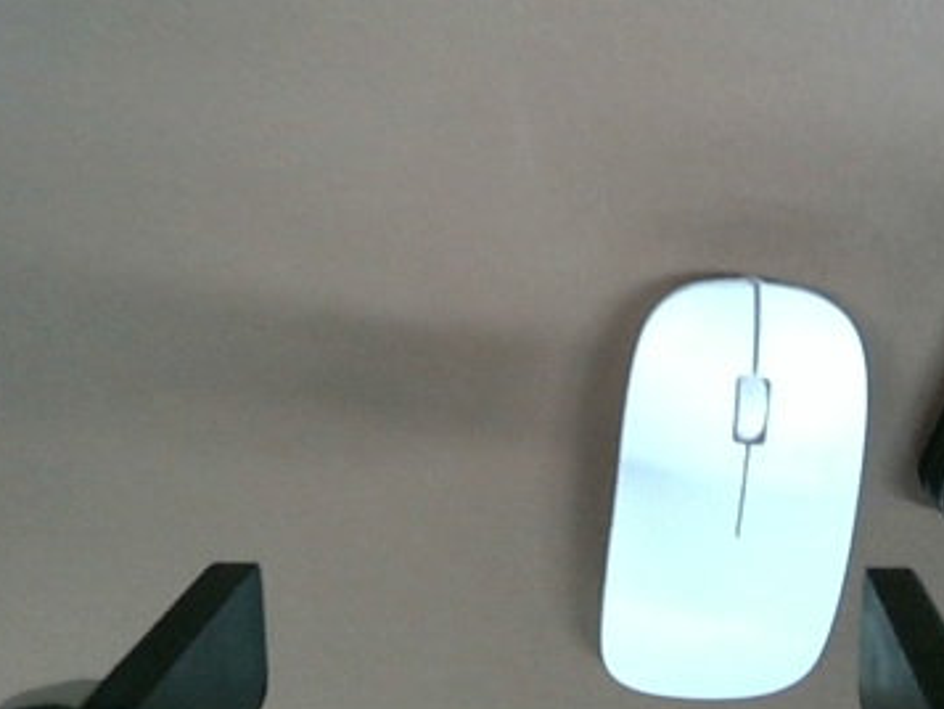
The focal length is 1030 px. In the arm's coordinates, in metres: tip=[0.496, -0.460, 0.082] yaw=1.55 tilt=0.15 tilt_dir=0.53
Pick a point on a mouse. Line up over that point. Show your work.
Mouse: at (744, 395)
Spot straight below the gripper: (555, 415)
Gap right in the picture ≈ 0.043 m
Gap up in the picture ≈ 0.011 m
Picture right, in the arm's axes = (cos(yaw), sin(yaw)) = (cos(1.55), sin(1.55)) = (0.021, 1.000)
Picture up, in the arm's axes = (-sin(yaw), cos(yaw)) = (-1.000, 0.021)
Move = gap right × picture right + gap up × picture up = 0.043 × (0.021, 1.000) + 0.011 × (-1.000, 0.021) = (-0.010, 0.043) m
Target = tip + move = (0.496, -0.460) + (-0.010, 0.043) = (0.486, -0.417) m
Length of the move = √((-0.010)² + 0.043²) = 0.044 m
Lined up before the move (within 0.02 m)? 0.044 ≥ 0.02, so no
